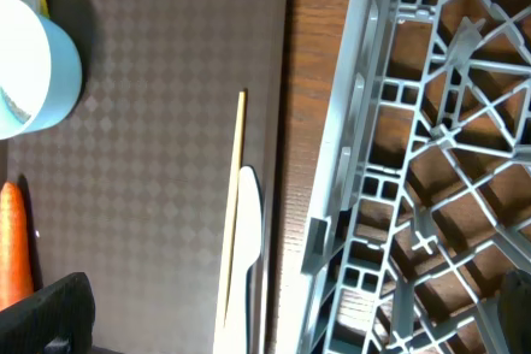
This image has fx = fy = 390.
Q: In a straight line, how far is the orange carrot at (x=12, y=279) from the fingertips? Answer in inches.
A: 15.1 in
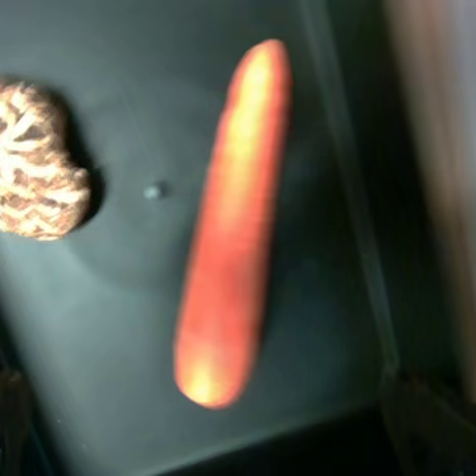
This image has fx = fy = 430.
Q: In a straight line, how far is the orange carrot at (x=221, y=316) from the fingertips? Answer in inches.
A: 3.3 in
